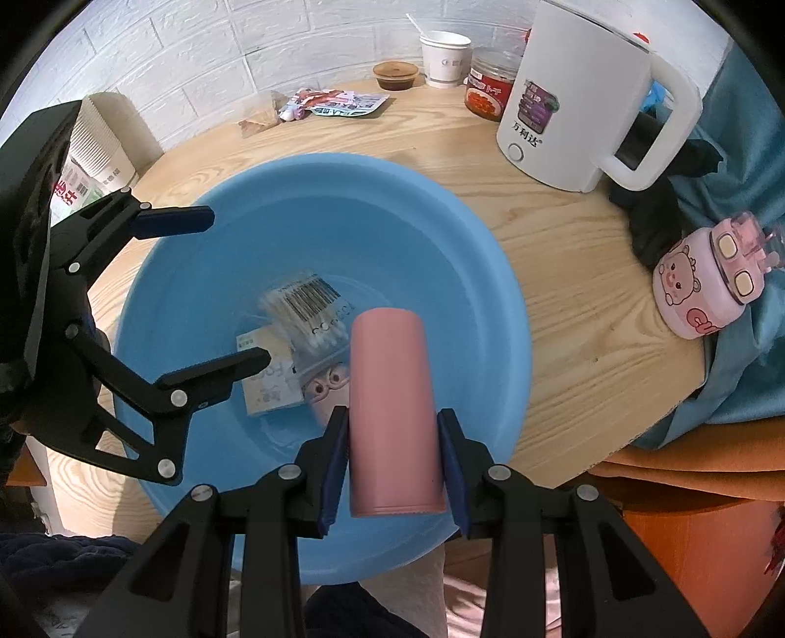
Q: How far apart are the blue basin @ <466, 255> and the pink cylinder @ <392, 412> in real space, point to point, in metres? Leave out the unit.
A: 0.096
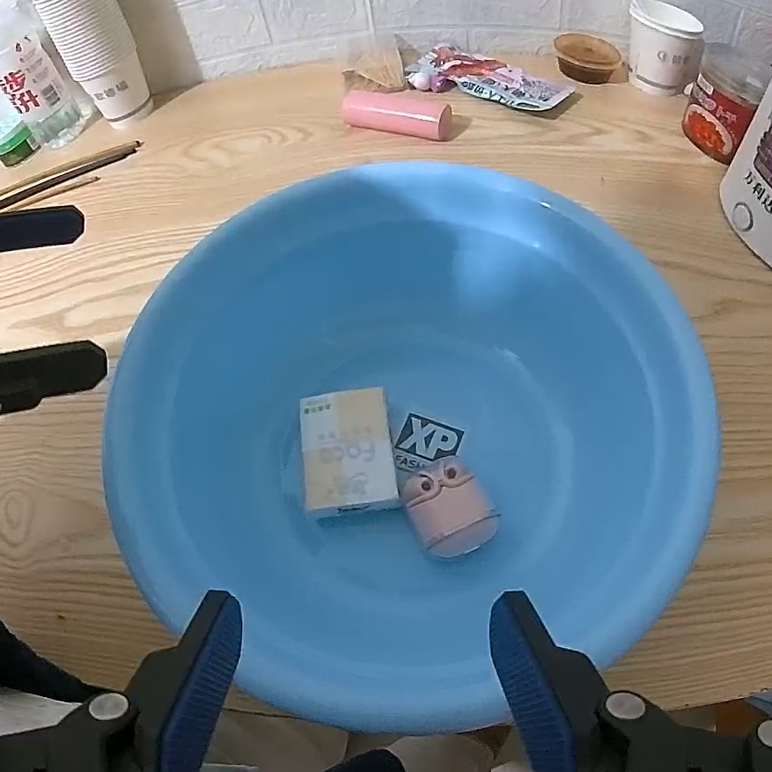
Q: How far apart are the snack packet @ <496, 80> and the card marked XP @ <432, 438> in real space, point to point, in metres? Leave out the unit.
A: 0.375
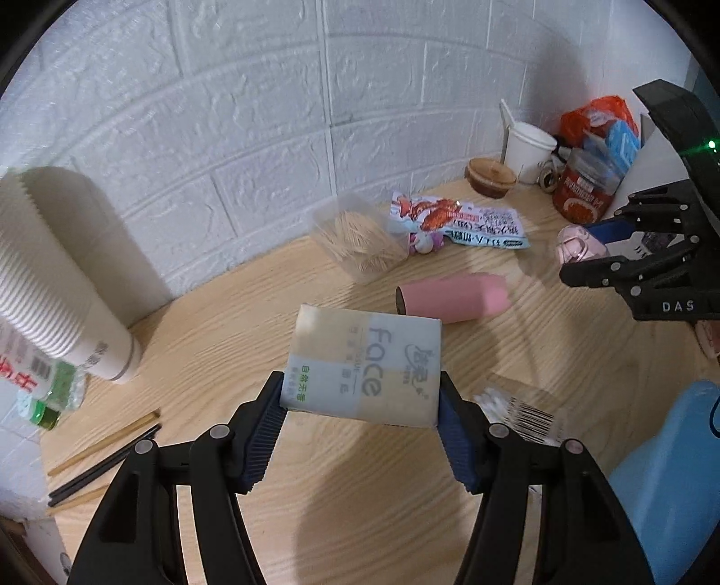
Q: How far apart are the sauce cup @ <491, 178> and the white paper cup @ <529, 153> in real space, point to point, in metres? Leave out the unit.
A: 0.077
